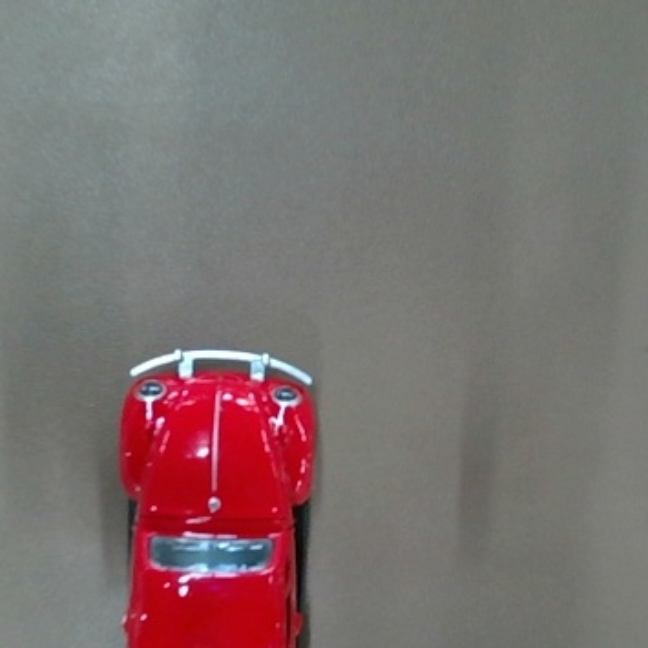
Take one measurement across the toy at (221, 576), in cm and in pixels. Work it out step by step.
True size ≈ 3.7 cm
Opposite edges: (133, 576), (299, 577)
Size in the image = sqrt((299 - 133)^2 + (577 - 576)^2) = 166 px
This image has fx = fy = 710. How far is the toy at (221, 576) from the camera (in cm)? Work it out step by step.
Distance from the camera = focal length * true size / size in the image = 710 * 3.7 / 166 = 15.8 cm
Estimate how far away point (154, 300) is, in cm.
17.5
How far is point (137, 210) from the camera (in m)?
0.172
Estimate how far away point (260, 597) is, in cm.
15.6
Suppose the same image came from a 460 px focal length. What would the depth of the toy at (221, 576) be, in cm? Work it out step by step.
Distance from the camera = focal length * true size / size in the image = 460 * 3.7 / 166 = 10.3 cm
